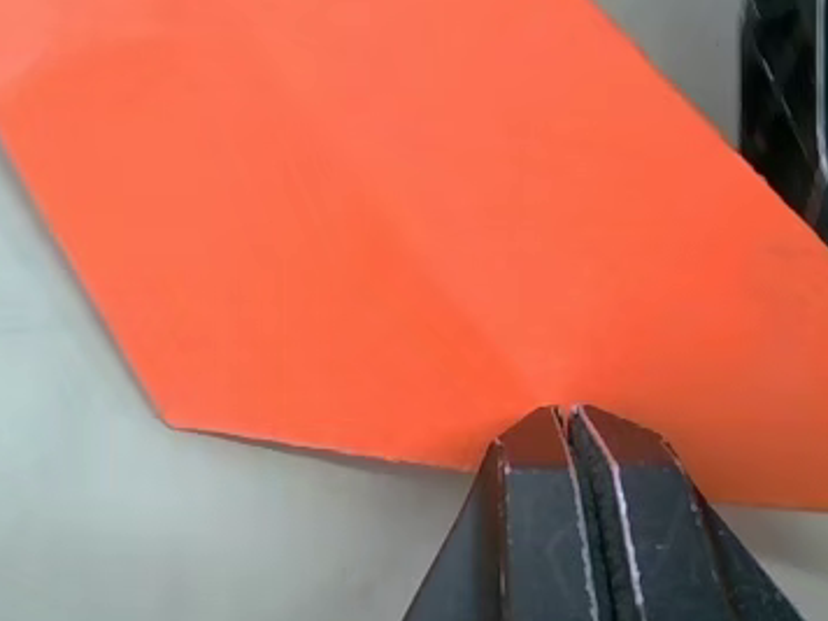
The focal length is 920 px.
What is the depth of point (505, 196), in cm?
11.3
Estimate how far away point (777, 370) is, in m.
0.102
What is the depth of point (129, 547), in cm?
9.5
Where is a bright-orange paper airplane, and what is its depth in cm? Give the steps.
Location: (373, 196)
Edges: (327, 448), (685, 100)
Span in the image = √((685 - 327)² + (448 - 100)²) = 499 px
Real span ≈ 6.2 cm
Distance = focal length · real span / span in the image = 920 · 6.2 / 499 = 11.4 cm
